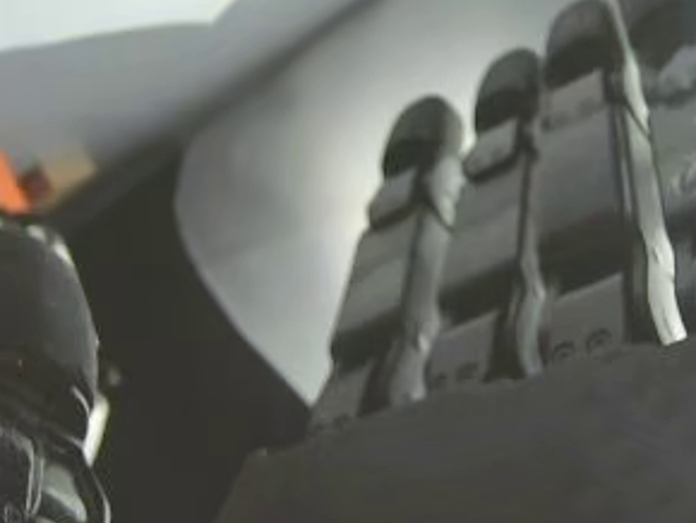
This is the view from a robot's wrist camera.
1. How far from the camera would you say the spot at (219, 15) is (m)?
0.336
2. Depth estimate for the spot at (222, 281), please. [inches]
22.4
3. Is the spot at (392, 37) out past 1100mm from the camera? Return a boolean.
False
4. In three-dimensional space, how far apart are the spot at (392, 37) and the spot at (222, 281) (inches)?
8.5
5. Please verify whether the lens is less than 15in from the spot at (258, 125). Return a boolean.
False
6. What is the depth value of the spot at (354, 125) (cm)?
48.5
